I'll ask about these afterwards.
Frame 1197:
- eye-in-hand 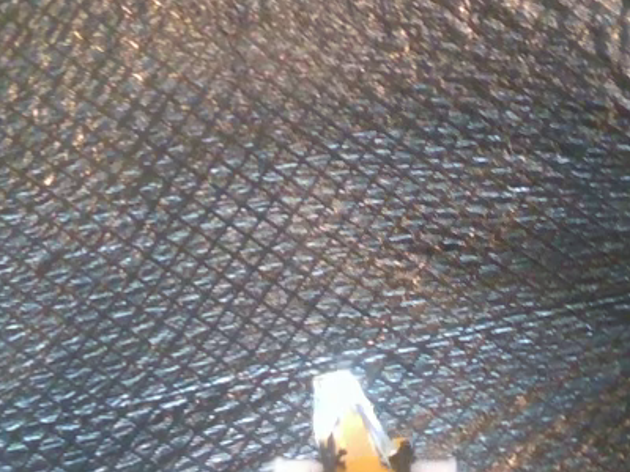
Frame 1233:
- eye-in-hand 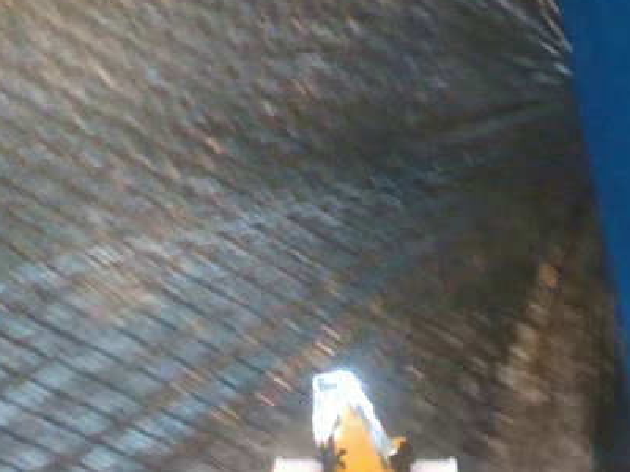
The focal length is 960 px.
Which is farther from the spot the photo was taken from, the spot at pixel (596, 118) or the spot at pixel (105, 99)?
the spot at pixel (596, 118)
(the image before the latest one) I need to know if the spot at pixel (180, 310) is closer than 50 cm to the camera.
yep
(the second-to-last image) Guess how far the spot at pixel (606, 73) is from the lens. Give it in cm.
37.8 cm
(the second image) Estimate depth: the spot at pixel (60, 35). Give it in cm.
33.3 cm
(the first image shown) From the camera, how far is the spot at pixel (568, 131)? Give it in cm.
37.7 cm
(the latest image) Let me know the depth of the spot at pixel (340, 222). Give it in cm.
35.3 cm
